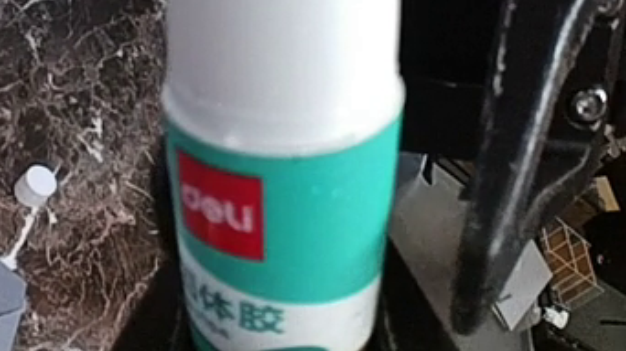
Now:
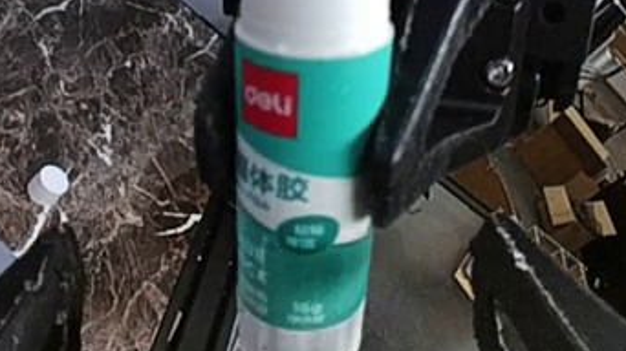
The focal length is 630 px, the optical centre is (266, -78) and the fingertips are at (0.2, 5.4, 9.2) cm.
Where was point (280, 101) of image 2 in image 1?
[236, 212]
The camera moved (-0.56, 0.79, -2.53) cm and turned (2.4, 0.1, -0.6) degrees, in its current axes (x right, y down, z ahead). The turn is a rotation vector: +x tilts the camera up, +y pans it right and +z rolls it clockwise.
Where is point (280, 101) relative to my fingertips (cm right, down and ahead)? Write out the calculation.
Same point in image 1: (236, 212)
Lens distortion: too large to triangulate
Estimated depth ≈ 8.4 cm
Right of the camera = (x - centre x) × depth / focal length = (280 - 266) × 8.4 / 630 = 0.2 cm
Down from the camera = (y - centre y) × depth / focal length = (101 - (-78)) × 8.4 / 630 = 2.4 cm
Offset = (right, down, depth) - fingertips = (0.2, 2.4, 8.4) - (0.2, 5.4, 9.2) = (0.0, -3.0, -0.8) cm
Would closing now pinch that exact spot? no
